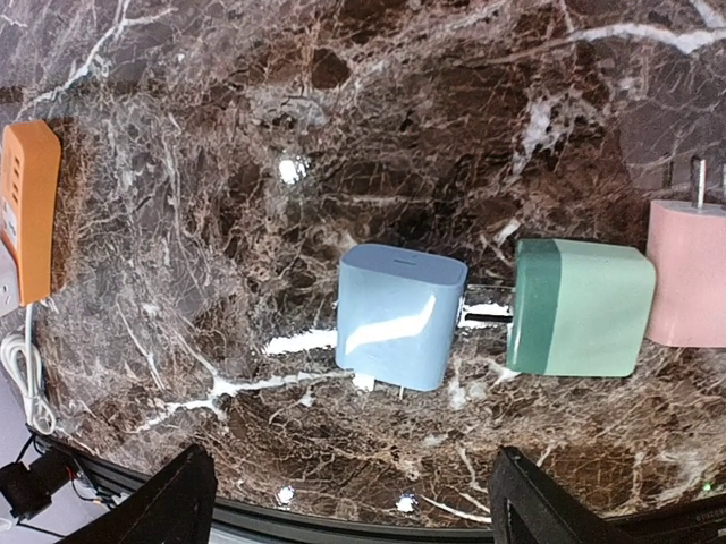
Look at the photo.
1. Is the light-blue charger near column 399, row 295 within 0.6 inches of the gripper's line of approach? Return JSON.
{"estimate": false}
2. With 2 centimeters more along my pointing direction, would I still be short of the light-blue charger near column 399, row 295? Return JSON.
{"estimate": true}
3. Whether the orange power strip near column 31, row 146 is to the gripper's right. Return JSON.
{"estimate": false}
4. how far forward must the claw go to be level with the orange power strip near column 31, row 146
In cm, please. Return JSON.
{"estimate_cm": 14.2}
